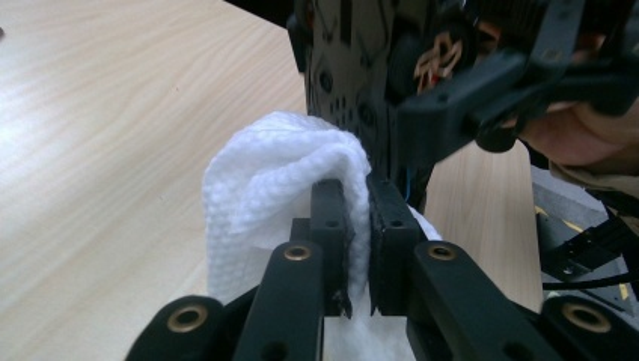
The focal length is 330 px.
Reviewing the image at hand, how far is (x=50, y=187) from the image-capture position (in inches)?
8.02

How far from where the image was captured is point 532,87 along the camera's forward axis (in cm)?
9.2

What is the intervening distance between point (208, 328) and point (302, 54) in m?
0.12

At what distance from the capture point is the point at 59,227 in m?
0.19

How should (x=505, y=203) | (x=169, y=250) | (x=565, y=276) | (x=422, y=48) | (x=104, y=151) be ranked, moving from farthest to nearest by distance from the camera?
(x=565, y=276) → (x=505, y=203) → (x=104, y=151) → (x=169, y=250) → (x=422, y=48)

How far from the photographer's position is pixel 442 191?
29.9 centimetres

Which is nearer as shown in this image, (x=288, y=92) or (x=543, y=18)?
(x=543, y=18)

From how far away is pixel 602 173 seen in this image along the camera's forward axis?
187mm

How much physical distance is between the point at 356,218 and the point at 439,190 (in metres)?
0.23

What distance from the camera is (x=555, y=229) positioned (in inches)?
52.50

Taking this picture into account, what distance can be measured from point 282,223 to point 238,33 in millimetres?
343

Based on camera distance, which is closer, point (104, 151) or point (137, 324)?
point (137, 324)

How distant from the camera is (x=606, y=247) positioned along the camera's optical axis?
3.670 feet

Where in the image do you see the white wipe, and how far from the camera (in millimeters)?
(259, 187), 106 millimeters

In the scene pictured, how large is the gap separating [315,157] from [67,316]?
160 millimetres

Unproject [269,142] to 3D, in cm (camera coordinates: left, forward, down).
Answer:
(1.6, 10.2, -1.2)

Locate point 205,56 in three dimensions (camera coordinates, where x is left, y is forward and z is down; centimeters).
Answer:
(11.9, 34.1, -13.0)

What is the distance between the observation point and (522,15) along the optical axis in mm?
125
